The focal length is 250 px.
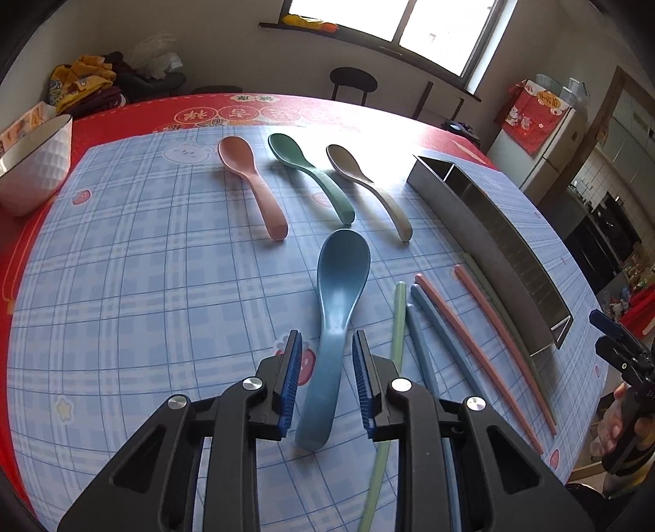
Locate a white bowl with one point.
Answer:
[37, 164]

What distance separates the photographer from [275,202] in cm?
19.3

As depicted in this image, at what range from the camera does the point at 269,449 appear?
0.106 metres

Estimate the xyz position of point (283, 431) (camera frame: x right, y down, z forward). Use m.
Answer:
(-0.013, 0.050, 0.067)

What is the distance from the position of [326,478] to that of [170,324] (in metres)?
0.126

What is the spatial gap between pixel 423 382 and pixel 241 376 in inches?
4.61

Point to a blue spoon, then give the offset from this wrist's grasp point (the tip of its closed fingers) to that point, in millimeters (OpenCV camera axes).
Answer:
[341, 269], offset (11, -36, 40)

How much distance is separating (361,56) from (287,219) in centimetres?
129.7

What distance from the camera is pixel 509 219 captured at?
374 mm

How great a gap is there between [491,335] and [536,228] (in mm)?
420

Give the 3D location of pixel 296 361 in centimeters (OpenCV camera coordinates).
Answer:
(-1.2, 3.8, 10.2)

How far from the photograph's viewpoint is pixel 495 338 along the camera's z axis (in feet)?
0.626

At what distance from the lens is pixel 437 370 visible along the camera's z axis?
15.9cm

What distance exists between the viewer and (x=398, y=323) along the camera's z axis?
0.552ft

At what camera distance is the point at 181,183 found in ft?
0.673

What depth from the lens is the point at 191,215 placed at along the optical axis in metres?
0.184

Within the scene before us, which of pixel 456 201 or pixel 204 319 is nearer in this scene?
pixel 204 319

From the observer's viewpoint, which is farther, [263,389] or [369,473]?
[369,473]

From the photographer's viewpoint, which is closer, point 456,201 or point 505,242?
point 456,201
